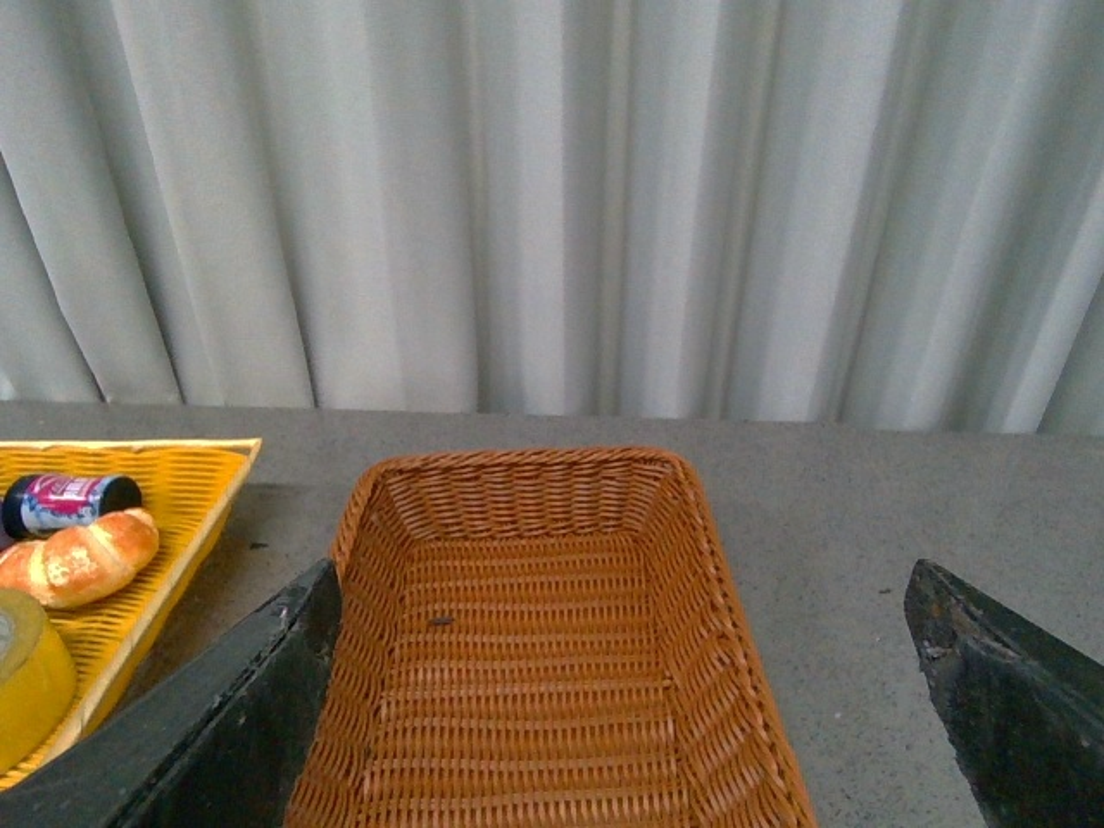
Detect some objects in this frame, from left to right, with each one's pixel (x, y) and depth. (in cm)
- yellow tape roll: [37, 668], 36.5 cm
- bread roll: [75, 566], 44.3 cm
- yellow basket: [188, 487], 54.9 cm
- brown basket: [551, 637], 43.9 cm
- gray curtain: [861, 213], 60.0 cm

